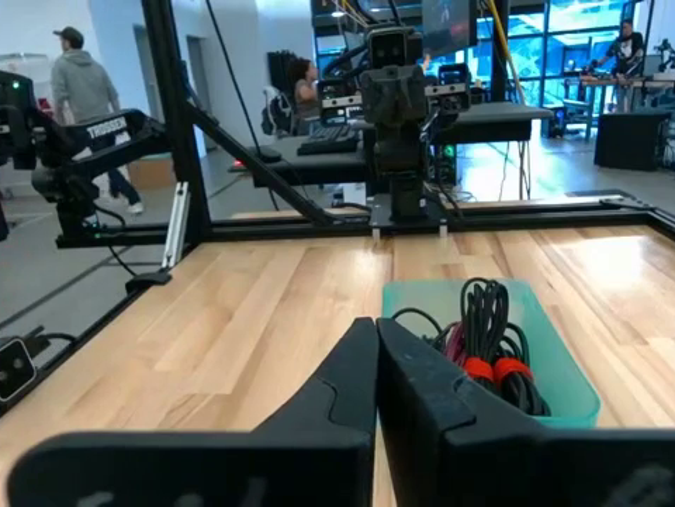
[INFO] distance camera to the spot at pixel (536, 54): 181.7 inches
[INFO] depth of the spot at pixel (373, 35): 21.9 inches
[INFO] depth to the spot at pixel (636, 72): 176.3 inches
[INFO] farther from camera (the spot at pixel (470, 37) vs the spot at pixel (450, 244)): The spot at pixel (470, 37)
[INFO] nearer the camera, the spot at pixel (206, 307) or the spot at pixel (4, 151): The spot at pixel (206, 307)
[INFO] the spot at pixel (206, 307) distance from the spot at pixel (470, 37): 33.2 inches
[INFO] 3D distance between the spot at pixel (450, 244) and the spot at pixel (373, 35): 12.2 inches
